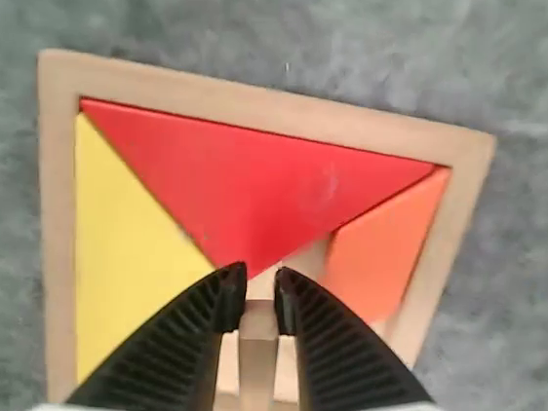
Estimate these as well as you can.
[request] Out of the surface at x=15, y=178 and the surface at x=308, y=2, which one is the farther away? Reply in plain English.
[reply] I think the surface at x=15, y=178.
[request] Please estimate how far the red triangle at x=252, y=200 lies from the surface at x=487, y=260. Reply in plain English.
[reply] Straight line: 0.079 m.
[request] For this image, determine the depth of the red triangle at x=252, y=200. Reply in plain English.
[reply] It's roughly 0.125 m from the lens.
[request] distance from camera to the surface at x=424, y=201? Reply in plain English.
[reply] It's 0.124 m away.
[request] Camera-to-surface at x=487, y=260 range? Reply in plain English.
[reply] 0.140 m.
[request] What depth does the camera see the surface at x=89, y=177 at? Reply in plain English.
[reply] The surface at x=89, y=177 sits about 0.125 m away.
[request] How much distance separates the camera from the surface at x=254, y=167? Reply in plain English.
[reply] It's about 0.122 m away.
